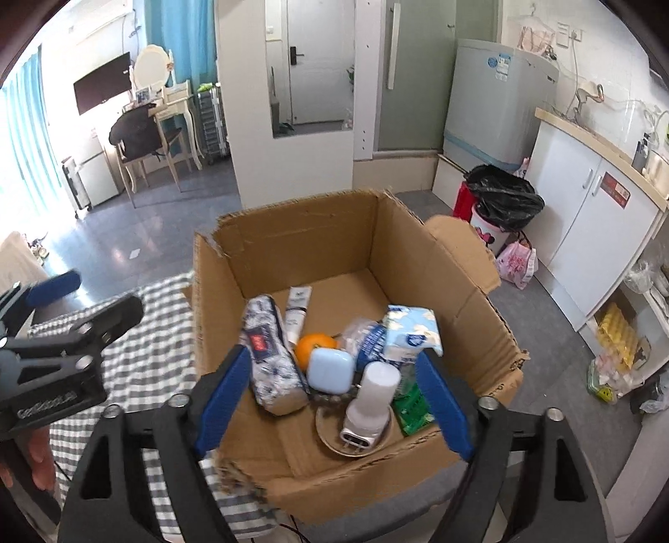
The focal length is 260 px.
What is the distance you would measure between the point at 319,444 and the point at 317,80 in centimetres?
342.5

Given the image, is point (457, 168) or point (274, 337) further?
point (457, 168)

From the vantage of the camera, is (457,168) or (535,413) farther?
(457,168)

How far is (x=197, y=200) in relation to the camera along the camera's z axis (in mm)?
1567

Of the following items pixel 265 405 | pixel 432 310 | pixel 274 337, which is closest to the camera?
pixel 265 405

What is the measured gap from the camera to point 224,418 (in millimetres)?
79

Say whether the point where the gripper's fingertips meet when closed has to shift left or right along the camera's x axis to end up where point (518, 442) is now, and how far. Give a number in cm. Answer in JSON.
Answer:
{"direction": "right", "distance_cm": 6.1}

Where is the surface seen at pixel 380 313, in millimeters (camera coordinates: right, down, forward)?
(69, 49, 380)

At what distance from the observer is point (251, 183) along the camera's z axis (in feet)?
3.898

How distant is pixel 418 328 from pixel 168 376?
11.77 inches

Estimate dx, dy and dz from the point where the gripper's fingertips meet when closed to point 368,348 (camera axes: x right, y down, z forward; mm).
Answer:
(35, 35, 136)

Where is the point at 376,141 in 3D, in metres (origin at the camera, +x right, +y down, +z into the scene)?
(0.238, -0.783, 1.291)

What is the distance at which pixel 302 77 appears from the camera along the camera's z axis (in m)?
2.371

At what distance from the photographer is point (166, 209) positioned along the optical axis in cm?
151.6

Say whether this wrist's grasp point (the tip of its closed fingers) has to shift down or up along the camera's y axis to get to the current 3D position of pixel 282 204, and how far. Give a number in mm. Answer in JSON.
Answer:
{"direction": "up", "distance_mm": 132}

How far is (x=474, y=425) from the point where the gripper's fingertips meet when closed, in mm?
79

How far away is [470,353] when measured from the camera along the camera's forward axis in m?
0.239

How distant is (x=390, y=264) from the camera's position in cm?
36.7

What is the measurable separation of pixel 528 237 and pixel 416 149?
847 mm

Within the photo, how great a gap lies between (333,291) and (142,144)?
1882mm

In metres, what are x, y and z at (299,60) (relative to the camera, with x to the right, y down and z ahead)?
(-0.417, -2.591, 2.194)

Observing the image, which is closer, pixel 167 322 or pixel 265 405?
pixel 265 405

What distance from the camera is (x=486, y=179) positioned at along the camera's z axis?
94.9cm

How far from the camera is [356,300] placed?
15.61 inches

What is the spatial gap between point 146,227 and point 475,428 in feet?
6.292

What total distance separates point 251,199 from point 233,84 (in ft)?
2.024

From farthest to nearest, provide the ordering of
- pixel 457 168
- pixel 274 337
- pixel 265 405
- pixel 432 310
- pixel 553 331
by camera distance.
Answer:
pixel 457 168
pixel 553 331
pixel 432 310
pixel 274 337
pixel 265 405
